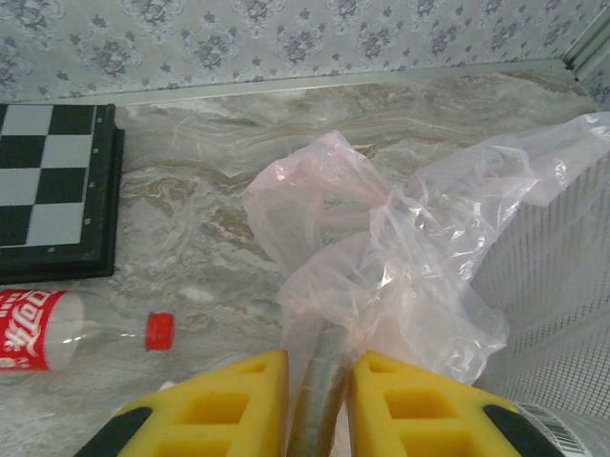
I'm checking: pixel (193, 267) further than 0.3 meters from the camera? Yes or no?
Yes

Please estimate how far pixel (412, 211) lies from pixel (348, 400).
Approx. 0.051 meters

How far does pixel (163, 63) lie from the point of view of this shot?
Approx. 0.458 meters

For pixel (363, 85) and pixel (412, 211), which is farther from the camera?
Pixel (363, 85)

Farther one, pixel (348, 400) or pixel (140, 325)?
Pixel (140, 325)

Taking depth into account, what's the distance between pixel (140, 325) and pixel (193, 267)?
Approx. 0.071 meters

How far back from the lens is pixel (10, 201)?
Approx. 0.328 meters

